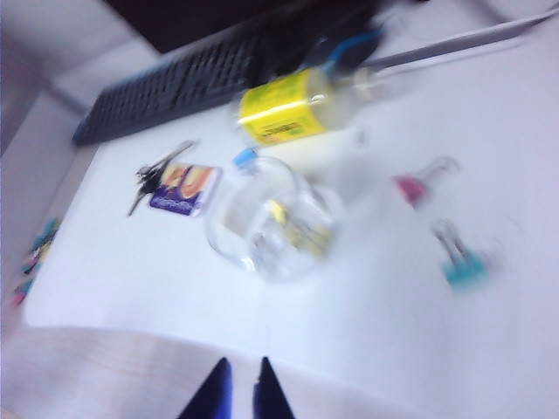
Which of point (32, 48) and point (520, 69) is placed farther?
point (32, 48)

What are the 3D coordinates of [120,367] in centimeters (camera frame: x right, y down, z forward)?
(-18.0, 17.4, 43.7)

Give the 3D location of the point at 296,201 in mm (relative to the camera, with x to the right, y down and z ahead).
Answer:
(12, -7, 411)

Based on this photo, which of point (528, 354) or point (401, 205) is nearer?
point (528, 354)

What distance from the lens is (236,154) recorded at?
1.672 ft

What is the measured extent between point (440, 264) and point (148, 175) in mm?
452

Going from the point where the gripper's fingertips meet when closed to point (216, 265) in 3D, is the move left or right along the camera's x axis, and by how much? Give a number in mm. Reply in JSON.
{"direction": "left", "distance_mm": 65}

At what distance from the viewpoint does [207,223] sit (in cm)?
47.3

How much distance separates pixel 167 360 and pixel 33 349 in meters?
0.264

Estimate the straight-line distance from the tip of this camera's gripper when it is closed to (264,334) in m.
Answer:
0.273

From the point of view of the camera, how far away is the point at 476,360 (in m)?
0.258

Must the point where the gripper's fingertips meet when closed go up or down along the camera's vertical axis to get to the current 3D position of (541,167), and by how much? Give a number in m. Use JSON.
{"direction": "up", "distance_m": 0.067}

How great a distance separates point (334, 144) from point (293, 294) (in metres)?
0.165

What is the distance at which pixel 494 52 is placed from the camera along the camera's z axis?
0.367 metres

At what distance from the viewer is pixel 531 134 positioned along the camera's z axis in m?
0.309

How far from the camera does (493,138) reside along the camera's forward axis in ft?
1.066

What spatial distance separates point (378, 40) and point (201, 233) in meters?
0.300

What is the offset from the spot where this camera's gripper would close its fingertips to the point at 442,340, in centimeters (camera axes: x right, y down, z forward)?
(11.8, 5.4, 17.9)

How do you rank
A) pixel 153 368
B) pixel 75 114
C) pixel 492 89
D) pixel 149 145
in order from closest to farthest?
pixel 492 89
pixel 153 368
pixel 149 145
pixel 75 114

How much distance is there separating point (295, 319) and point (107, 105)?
62.6 cm

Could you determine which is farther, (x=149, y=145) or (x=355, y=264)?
(x=149, y=145)

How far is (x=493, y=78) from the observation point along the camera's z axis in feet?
1.163

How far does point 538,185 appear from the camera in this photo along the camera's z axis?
28.7 centimetres

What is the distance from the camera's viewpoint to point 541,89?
0.324m

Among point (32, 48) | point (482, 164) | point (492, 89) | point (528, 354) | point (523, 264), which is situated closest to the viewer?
point (528, 354)

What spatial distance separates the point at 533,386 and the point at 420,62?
308 mm

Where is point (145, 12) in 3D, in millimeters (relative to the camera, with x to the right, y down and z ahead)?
(-172, -242, 493)
